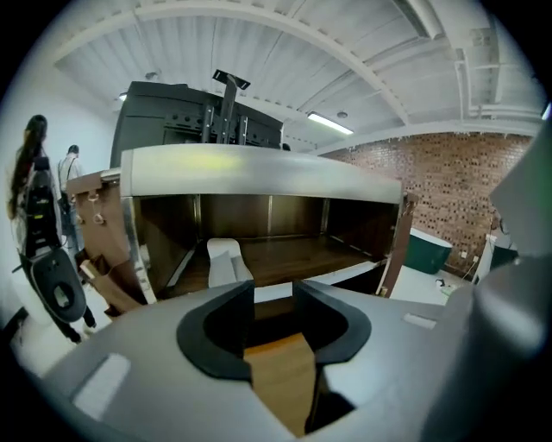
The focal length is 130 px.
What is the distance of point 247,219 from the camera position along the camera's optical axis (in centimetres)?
65.0

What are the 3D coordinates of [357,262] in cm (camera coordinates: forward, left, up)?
(42.1, -29.8, -15.8)

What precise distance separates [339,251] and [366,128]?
160.22 inches

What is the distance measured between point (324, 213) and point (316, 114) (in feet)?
7.812

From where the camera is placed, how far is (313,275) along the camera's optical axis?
0.355 m

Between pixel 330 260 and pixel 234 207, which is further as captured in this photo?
pixel 234 207

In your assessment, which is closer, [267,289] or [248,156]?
[248,156]

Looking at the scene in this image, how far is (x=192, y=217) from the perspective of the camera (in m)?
0.535

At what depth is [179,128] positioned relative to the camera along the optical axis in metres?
0.485

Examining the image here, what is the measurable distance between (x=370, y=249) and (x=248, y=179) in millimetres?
569

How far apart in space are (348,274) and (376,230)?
0.240m

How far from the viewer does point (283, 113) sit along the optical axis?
2480 millimetres

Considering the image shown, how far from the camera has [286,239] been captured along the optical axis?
660 millimetres

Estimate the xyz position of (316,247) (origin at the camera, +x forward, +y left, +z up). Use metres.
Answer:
(0.571, -0.185, -0.126)

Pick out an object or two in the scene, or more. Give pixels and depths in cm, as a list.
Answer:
- slipper [226,261]: 33.4 cm

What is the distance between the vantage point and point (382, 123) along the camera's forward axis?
7.381 ft

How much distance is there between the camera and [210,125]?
0.547 meters

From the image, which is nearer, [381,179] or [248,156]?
[248,156]
